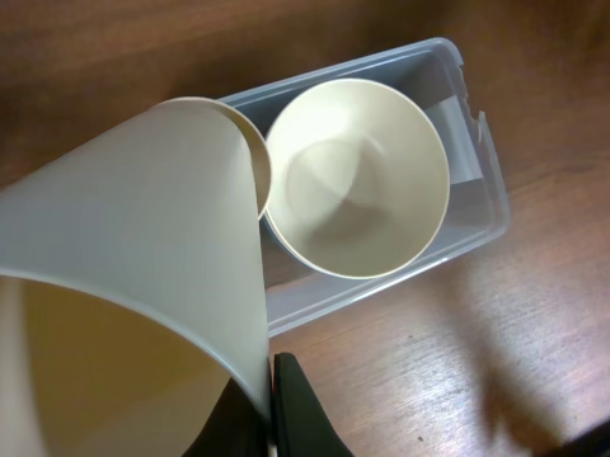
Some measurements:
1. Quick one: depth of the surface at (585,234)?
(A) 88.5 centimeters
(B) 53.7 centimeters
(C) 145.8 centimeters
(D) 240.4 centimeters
B
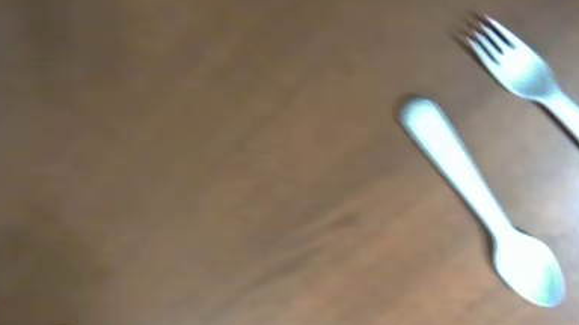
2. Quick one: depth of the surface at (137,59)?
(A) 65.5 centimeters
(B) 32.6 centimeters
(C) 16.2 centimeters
B
